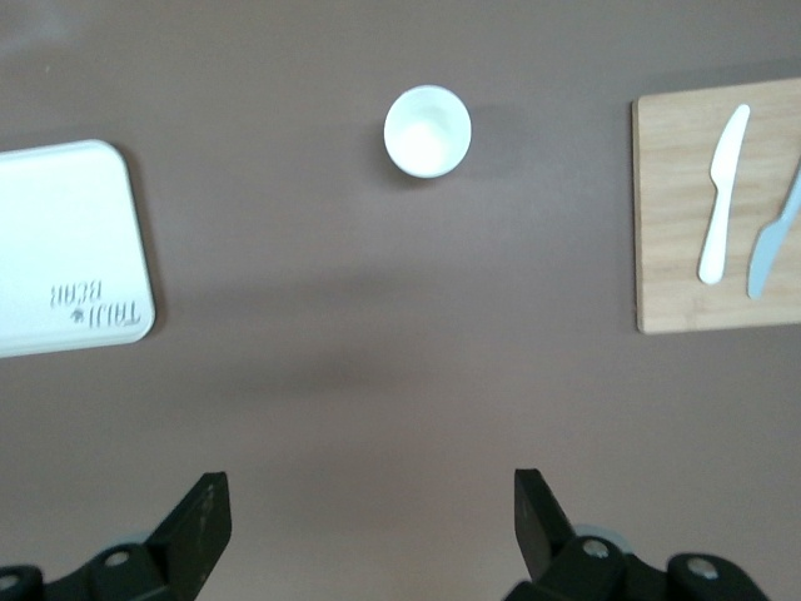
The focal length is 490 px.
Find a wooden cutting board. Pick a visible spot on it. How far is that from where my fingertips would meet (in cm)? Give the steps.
Where the fingertips would meet: pixel (371, 478), depth ~ 16.4 cm
Wooden cutting board: pixel (676, 213), depth ~ 48.5 cm
Ahead = object depth - fingertip depth = 48.5 - 16.4 = 32.1 cm
Right of the fingertips ~ 28.6 cm
Down from the fingertips ~ -15.0 cm
Distance = sqrt(ahead**2 + right**2 + down**2) = sqrt(32.1**2 + 28.6**2 + (-15.0)**2) = 45.5 cm
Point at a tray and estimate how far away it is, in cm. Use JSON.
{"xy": [70, 244], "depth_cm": 53.9}
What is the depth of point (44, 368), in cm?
56.6
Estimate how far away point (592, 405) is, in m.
0.533
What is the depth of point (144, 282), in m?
0.540
